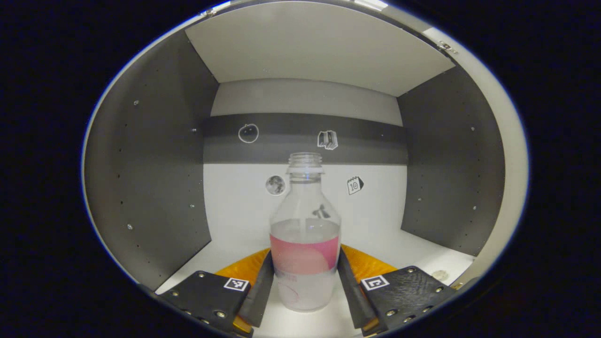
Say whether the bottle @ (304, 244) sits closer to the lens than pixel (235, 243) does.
yes

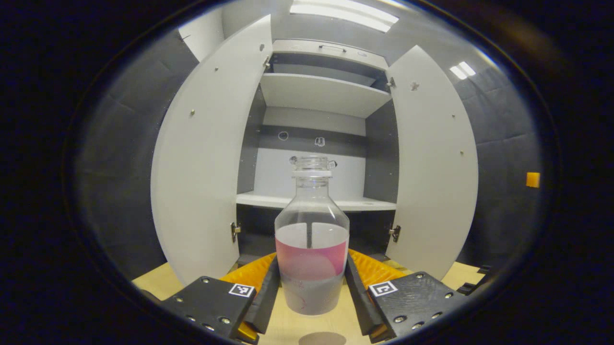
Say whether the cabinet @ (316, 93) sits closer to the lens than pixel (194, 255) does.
no

